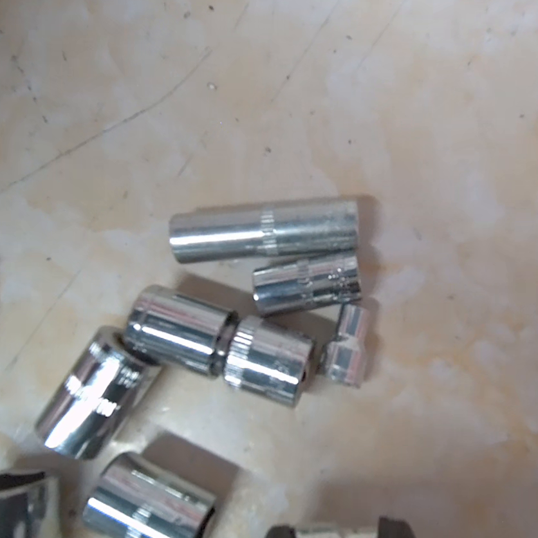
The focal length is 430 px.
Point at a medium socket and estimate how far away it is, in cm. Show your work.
Position in the image: (289, 228)
Edges: (169, 237), (357, 223)
Span in the image = √((357 - 169)² + (237 - 223)²) = 189 px
Real span ≈ 4.6 cm
Distance from the camera = focal length · real span / span in the image = 430 · 4.6 / 189 = 10.5 cm
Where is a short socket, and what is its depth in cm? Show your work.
Position in the image: (105, 387)
Edges: (58, 452), (129, 350)
Span in the image = √((129 - 58)² + (452 - 350)²) = 124 px
Real span ≈ 2.8 cm
Distance from the camera = focal length · real span / span in the image = 430 · 2.8 / 124 = 9.7 cm
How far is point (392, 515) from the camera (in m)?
0.109
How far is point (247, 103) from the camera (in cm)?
11.8
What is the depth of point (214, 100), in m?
0.118
